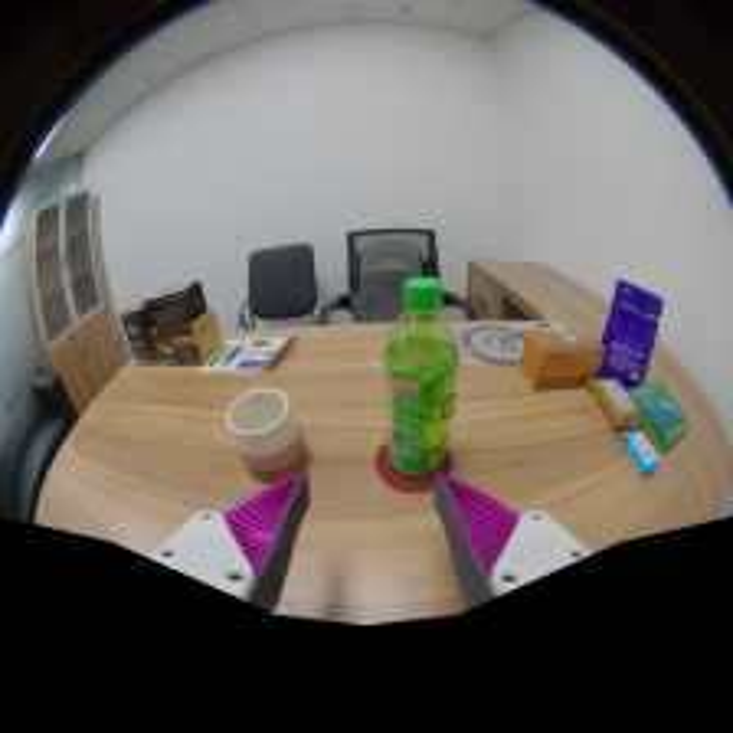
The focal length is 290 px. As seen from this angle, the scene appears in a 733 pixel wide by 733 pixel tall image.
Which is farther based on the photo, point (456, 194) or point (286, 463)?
point (456, 194)

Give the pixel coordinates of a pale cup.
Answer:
(260, 423)

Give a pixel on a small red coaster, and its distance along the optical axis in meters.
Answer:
(400,482), 0.287 meters

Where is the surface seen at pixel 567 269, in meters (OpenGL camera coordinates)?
(0.937, 0.446, -1.041)

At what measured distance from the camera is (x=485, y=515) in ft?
0.33

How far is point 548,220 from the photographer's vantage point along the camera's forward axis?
1.10 metres

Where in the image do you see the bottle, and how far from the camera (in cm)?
(417,384), 22.8 cm

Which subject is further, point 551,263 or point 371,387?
point 551,263

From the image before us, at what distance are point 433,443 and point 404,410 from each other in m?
0.05

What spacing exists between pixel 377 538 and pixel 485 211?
172.6cm

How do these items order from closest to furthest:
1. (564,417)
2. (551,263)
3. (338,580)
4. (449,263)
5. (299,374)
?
(338,580) < (564,417) < (299,374) < (551,263) < (449,263)

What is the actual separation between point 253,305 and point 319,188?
754 mm

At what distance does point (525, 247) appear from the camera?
139.3 centimetres

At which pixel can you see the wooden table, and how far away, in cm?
[345,525], 24.8 cm

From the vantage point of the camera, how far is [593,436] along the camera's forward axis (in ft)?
0.98

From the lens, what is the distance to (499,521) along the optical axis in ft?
0.30

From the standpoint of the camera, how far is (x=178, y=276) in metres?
1.57

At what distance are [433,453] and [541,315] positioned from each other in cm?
62.1

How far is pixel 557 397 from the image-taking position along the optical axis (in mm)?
382

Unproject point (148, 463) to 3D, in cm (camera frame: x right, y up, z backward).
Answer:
(-32.0, -14.3, -30.3)

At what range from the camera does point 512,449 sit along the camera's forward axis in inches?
12.24
